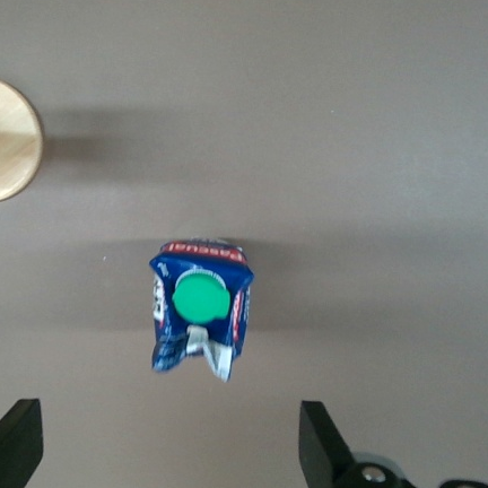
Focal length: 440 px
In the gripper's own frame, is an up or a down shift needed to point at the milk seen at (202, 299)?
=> Up.
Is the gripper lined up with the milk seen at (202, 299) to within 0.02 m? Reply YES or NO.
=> NO.
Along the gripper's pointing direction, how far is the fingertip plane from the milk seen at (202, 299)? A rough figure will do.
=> 11 cm.
